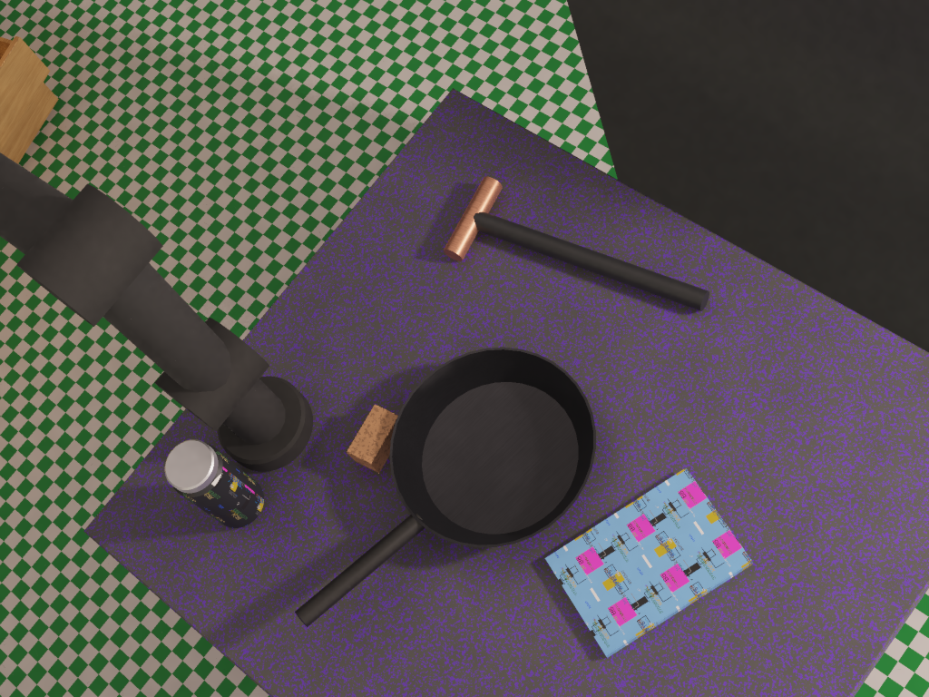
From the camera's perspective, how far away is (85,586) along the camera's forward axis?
2.367 meters

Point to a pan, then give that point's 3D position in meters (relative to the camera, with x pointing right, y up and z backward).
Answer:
(481, 457), at (0.019, -0.127, -1.577)

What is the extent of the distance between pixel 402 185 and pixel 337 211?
81.0 cm

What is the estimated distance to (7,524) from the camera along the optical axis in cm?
245.7

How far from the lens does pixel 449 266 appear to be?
1695 millimetres

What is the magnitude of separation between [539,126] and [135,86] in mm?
875

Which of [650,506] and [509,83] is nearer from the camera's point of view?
[650,506]

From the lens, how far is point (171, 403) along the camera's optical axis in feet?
8.118

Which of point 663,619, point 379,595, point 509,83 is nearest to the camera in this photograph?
point 663,619

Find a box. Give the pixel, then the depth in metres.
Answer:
(374,439), 1.586 metres

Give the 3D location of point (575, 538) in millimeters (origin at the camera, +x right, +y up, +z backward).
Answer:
(123, -210, -1503)

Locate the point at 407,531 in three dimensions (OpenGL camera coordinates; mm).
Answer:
(-63, -204, -1517)

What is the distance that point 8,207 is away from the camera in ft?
4.088

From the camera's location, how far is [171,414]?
2.465 m

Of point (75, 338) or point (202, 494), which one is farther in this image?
point (75, 338)

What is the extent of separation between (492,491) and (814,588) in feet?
1.216

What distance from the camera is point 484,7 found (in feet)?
8.732

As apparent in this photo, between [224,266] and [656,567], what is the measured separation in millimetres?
1341

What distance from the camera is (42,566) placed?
240.4 cm
